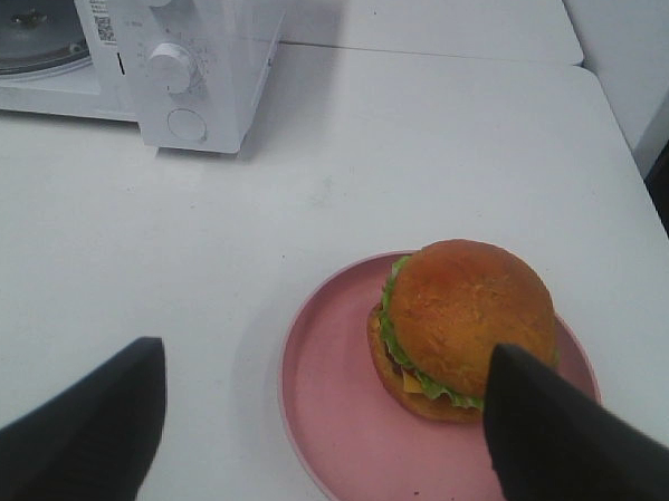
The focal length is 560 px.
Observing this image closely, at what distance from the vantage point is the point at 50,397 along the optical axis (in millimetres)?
378

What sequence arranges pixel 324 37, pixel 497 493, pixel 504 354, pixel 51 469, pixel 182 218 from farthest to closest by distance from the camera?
pixel 324 37
pixel 182 218
pixel 497 493
pixel 504 354
pixel 51 469

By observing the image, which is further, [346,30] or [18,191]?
[346,30]

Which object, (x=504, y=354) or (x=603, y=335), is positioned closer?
(x=504, y=354)

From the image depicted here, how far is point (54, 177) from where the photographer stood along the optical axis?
519mm

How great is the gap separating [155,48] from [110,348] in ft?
0.786

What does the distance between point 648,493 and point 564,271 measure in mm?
422

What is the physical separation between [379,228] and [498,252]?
6.45 inches

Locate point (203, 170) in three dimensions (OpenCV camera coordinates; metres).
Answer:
(-0.125, -0.077, 0.533)

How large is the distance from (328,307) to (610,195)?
0.301m

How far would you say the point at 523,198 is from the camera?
0.521m

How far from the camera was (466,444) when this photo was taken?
0.364 meters

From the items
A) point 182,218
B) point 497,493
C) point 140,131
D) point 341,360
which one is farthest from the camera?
point 140,131

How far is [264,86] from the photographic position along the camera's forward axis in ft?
2.059

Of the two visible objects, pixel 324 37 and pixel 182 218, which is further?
pixel 324 37

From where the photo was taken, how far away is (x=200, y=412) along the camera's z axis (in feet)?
1.232

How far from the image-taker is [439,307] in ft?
1.044

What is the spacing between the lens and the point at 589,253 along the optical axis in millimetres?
479

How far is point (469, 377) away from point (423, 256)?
0.257ft

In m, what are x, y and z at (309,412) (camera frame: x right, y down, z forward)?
(-0.016, 0.107, 0.374)

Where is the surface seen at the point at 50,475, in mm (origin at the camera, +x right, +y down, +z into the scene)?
(-34, 27, 69)

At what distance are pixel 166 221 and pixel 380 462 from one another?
27.0 centimetres

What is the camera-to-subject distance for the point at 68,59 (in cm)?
55.6
